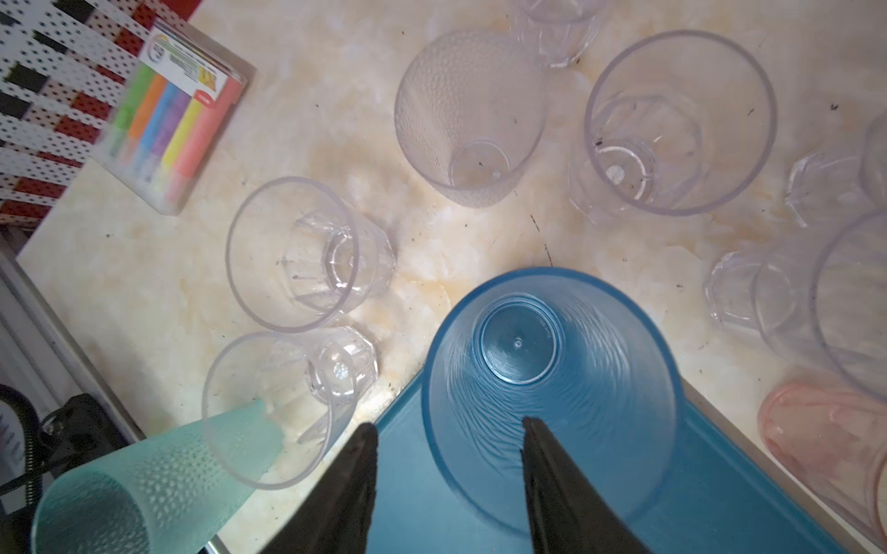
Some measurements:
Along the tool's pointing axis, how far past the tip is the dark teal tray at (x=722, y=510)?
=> 6.1 cm
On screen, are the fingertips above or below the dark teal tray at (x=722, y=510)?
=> above
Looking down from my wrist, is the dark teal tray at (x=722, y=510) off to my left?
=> no
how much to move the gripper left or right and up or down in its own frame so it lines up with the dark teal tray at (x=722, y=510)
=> 18.9 cm to the right; 14.4 cm down
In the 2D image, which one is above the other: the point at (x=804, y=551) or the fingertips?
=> the fingertips
